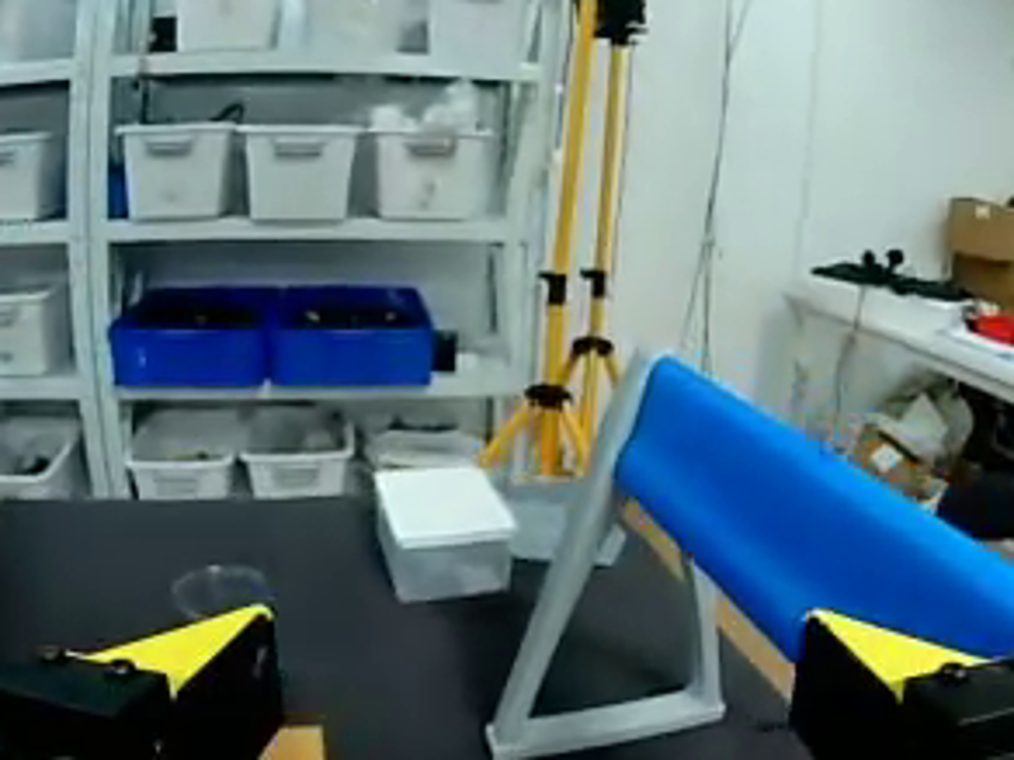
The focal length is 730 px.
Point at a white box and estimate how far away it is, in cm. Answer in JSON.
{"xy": [446, 522], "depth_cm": 60.4}
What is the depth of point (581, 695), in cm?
49.1
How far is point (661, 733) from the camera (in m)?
0.451
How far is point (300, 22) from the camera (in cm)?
174.6
